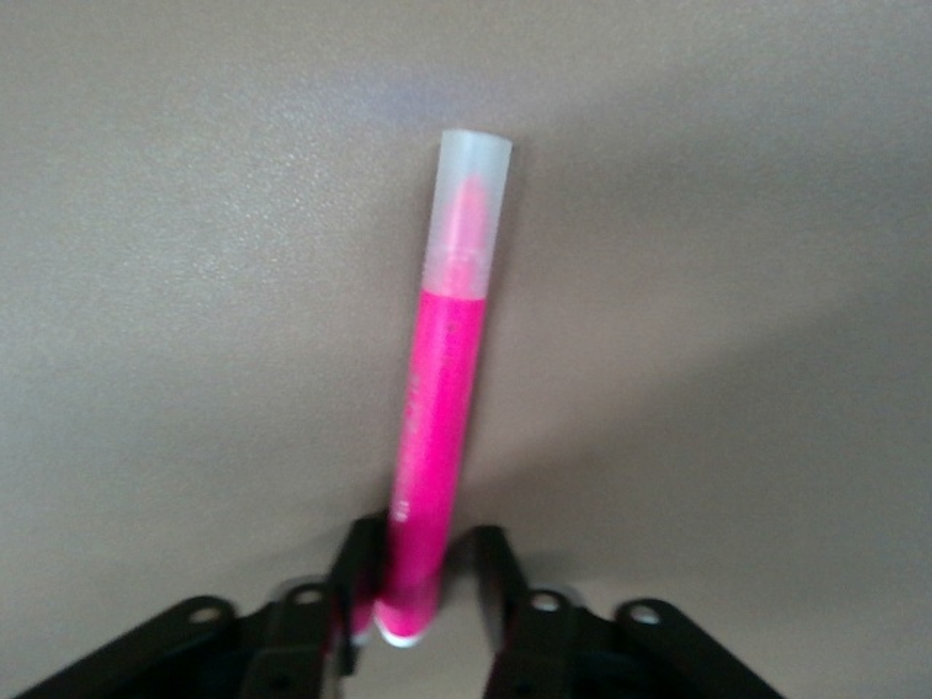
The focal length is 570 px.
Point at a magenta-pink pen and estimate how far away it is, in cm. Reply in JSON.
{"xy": [474, 159], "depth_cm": 12.5}
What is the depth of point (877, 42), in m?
0.120
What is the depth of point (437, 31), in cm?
12.5
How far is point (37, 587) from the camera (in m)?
0.171
